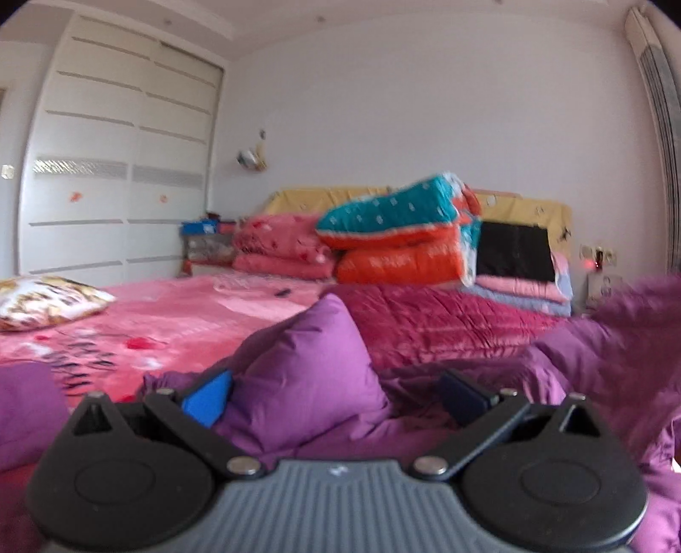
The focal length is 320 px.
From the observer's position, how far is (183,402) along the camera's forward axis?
90 millimetres

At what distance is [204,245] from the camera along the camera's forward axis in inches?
86.13

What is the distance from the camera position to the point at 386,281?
126.7 cm

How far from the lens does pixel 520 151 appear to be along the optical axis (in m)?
1.417

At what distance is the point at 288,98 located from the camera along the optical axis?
1.979m

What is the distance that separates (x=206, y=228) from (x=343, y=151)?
1.133 meters

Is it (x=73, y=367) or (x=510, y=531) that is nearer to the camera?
(x=510, y=531)

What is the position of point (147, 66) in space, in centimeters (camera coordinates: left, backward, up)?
(142.0, -153.8, 170.4)

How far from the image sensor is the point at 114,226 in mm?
1727

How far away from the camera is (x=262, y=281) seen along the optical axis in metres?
1.376

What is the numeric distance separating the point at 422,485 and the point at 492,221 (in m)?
1.518

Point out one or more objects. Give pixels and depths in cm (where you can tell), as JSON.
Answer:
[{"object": "pink floral cover", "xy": [179, 323], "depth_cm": 64.8}, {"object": "puffy purple quilted jacket", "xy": [307, 374]}, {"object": "maroon quilted garment", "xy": [447, 319], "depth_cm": 41.9}]

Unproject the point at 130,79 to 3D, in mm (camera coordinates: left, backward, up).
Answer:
(1479, -1466, 1544)

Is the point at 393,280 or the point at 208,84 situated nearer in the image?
the point at 393,280

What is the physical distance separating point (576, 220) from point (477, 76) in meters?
1.013

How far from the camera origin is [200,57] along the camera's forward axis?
190.9 cm

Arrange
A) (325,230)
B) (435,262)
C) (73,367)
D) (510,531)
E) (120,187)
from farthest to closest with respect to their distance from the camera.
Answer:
1. (120,187)
2. (325,230)
3. (435,262)
4. (73,367)
5. (510,531)

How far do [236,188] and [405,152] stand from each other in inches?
52.36
